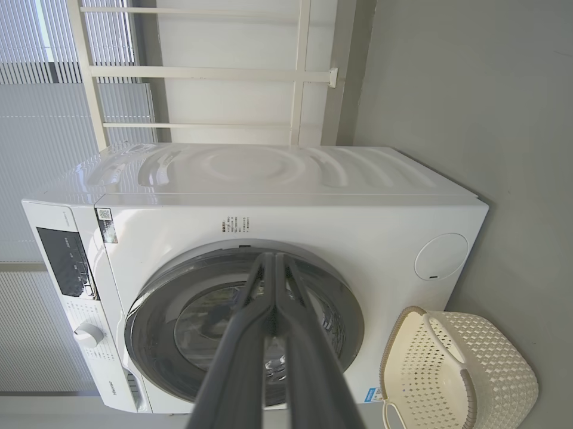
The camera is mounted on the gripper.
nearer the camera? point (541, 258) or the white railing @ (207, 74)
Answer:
point (541, 258)
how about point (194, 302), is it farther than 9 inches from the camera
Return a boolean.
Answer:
true
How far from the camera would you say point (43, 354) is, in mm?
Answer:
1708 millimeters
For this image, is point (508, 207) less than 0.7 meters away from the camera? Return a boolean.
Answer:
true
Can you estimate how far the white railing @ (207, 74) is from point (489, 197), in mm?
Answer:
981 millimeters
